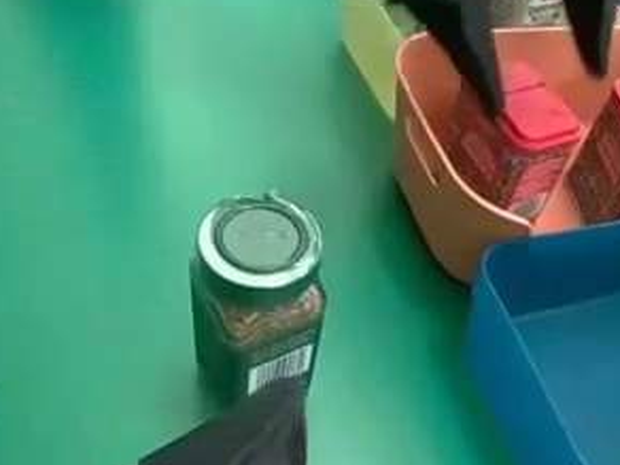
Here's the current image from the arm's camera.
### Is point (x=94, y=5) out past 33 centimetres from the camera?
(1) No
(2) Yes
(2) Yes

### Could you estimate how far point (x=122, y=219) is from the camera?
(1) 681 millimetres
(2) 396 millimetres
(2) 396 millimetres

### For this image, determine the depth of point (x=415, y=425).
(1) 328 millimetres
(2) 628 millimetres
(1) 328 millimetres

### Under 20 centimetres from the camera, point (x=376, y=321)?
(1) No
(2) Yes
(1) No

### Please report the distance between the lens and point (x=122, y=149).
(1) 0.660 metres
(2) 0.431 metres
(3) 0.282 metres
(2) 0.431 metres

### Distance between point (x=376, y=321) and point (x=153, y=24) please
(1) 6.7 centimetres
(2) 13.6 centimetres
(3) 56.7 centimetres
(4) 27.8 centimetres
(4) 27.8 centimetres

